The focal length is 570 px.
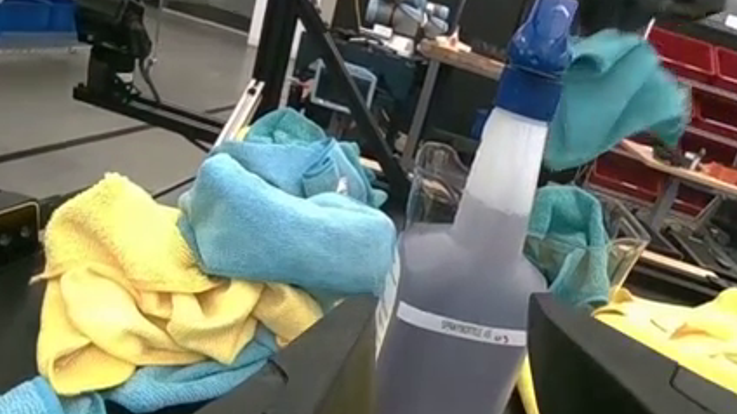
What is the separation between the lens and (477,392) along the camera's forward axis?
0.312 metres

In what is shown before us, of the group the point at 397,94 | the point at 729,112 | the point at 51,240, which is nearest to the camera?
the point at 51,240

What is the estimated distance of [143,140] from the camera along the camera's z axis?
3550 millimetres

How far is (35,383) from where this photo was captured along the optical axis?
0.276 metres

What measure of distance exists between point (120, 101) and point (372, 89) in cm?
207.0

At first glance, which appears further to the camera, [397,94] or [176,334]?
[397,94]

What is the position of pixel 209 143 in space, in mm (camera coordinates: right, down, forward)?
(-233, -93, 851)

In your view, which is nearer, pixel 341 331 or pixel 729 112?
pixel 341 331

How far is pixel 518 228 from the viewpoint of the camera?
298 mm

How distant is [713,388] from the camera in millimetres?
65

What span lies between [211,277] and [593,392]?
314mm

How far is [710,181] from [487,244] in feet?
10.210

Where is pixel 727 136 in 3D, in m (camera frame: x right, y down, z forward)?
(2.426, -0.476, 3.645)

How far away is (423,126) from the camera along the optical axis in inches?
121.91

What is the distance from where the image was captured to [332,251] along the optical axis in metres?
0.371

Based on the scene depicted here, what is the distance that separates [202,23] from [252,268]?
19.133 feet

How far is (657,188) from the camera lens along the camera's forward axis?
3430 mm

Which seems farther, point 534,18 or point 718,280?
point 718,280

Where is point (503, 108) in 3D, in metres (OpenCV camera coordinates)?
(0.070, -0.050, 0.287)

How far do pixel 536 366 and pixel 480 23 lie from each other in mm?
4871

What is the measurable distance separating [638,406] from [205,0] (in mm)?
6172

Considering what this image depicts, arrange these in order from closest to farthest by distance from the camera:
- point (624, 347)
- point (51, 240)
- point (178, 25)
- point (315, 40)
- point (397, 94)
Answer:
point (624, 347), point (51, 240), point (315, 40), point (397, 94), point (178, 25)

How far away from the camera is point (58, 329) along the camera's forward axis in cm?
33.1
